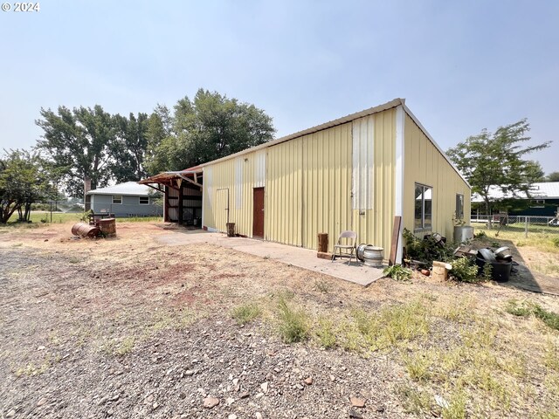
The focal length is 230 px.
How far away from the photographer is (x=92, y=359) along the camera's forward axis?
221 centimetres

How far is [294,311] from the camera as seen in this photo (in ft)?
10.7

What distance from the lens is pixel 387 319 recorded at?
3.00 metres

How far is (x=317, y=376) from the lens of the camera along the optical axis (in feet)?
6.66

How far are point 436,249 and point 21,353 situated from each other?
793 cm

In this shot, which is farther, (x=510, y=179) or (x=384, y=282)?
(x=510, y=179)

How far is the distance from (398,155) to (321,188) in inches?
95.1

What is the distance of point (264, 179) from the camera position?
31.2 ft

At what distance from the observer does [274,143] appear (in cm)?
898

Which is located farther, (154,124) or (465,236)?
(154,124)

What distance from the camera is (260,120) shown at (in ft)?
88.2

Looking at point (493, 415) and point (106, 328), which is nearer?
point (493, 415)

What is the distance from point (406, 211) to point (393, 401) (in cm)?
496

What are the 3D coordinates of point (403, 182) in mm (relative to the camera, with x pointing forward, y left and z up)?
(5652, -3066, 678)

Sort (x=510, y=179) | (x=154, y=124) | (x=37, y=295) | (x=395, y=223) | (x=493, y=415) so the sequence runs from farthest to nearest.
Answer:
(x=154, y=124)
(x=510, y=179)
(x=395, y=223)
(x=37, y=295)
(x=493, y=415)

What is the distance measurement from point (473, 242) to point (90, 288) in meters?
14.0

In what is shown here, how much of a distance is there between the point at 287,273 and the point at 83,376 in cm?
364

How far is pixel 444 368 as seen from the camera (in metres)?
2.10

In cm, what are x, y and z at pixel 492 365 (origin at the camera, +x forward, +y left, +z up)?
(214, -198, -145)

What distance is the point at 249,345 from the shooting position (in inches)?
97.7

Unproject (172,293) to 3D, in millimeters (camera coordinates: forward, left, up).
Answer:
(3912, 1824, -1437)

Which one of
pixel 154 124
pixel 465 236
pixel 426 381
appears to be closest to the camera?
pixel 426 381

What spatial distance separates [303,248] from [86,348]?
6.17 m
